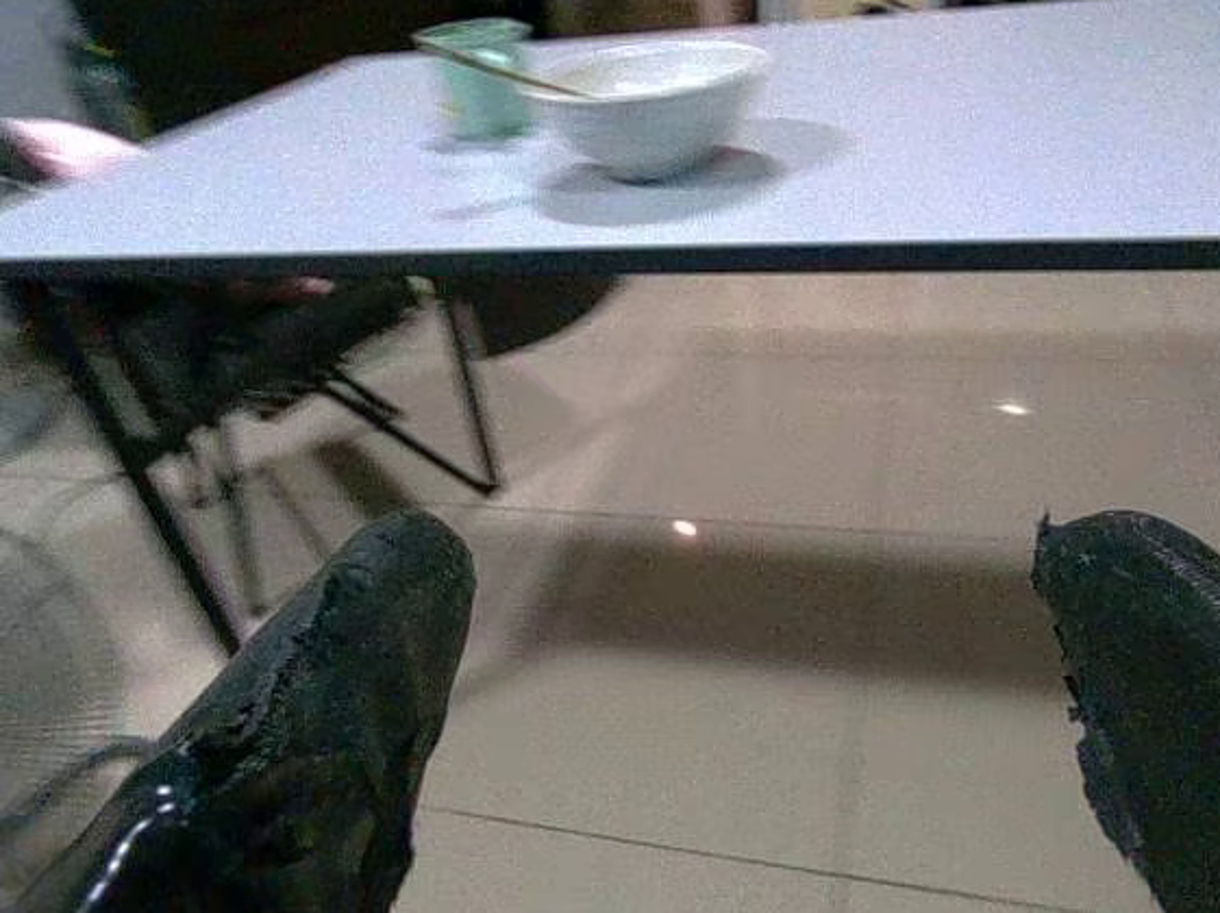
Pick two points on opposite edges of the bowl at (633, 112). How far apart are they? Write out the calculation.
Physical size ≈ 12.3 cm
Opposite edges: (541, 116), (745, 108)
Size in pixels = √((745 − 541)² + (116 − 108)²) = 204 px
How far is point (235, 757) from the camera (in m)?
0.06
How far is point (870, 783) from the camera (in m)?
0.93
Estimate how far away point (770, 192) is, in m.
0.50
